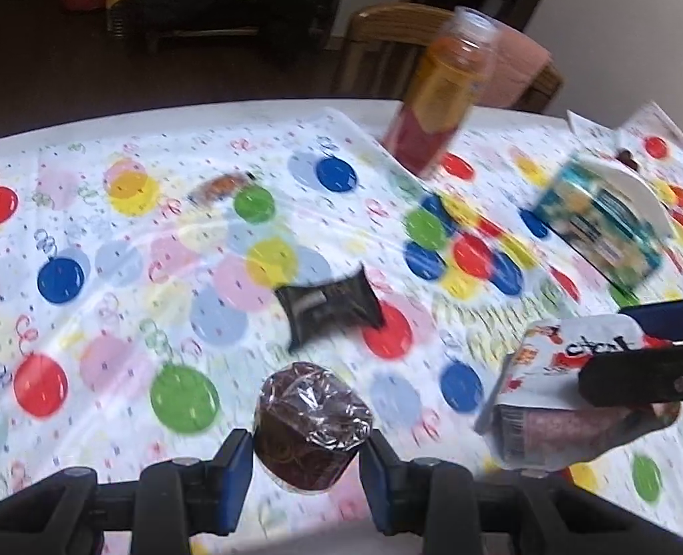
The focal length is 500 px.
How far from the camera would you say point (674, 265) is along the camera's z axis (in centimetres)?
58.3

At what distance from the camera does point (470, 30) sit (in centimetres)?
40.2

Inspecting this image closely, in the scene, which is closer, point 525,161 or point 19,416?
point 19,416

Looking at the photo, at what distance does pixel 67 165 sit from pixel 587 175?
53.2 centimetres

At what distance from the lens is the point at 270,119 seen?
20.28 inches

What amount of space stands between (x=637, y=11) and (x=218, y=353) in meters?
1.131

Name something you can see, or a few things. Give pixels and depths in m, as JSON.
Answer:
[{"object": "small orange wrapped snack", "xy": [223, 187], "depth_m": 0.423}, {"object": "pouch", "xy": [560, 397], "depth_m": 0.167}, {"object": "white plate", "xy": [633, 191], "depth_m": 0.476}, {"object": "black snack packet", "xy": [330, 307], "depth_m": 0.359}, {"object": "brown wrapped cake", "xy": [310, 434], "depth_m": 0.137}, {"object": "balloon tablecloth", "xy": [66, 337], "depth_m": 0.312}]

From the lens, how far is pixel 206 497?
100 millimetres

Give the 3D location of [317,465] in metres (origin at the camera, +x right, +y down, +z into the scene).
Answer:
(-0.007, 0.055, 0.139)

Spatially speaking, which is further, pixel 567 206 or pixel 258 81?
pixel 258 81

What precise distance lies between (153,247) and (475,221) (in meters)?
0.310

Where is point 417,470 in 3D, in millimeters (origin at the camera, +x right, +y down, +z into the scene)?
(18, 44, 107)

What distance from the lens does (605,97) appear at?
3.282ft

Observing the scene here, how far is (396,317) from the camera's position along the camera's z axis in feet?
1.325

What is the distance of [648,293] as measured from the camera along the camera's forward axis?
533 millimetres

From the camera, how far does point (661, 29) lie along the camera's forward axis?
81.9 cm

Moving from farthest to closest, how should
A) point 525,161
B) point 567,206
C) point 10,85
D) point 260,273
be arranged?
1. point 10,85
2. point 525,161
3. point 567,206
4. point 260,273

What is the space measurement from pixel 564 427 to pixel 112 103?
1.741 m
